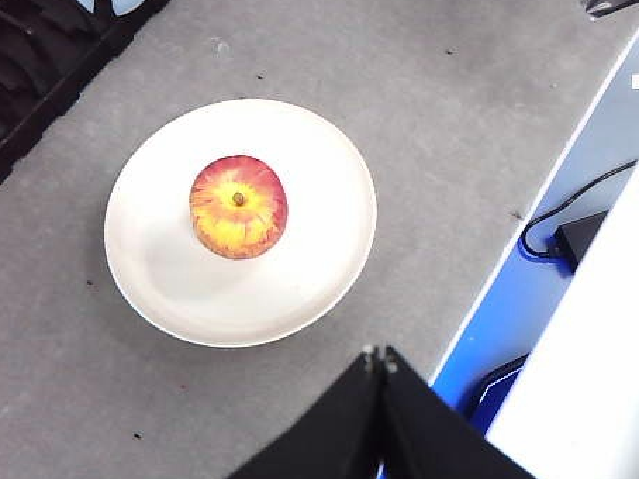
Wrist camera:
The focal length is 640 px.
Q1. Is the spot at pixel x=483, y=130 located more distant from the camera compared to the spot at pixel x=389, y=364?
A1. Yes

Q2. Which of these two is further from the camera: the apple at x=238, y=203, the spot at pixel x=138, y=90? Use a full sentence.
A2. Of the apple at x=238, y=203 and the spot at pixel x=138, y=90, the camera is farther from the spot at pixel x=138, y=90.

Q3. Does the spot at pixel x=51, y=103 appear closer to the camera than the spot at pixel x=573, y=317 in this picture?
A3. No

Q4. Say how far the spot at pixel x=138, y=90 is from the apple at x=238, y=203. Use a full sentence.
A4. The estimated distance from the apple at x=238, y=203 to the spot at pixel x=138, y=90 is 18cm.

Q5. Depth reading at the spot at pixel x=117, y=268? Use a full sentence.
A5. Measured from the camera, the spot at pixel x=117, y=268 is 48cm away.

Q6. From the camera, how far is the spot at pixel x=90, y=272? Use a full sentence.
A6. From where the picture was taken, the spot at pixel x=90, y=272 is about 51cm away.

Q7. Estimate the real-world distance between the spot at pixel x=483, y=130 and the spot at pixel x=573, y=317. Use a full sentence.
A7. Going straight from the spot at pixel x=483, y=130 to the spot at pixel x=573, y=317 covers 17cm.

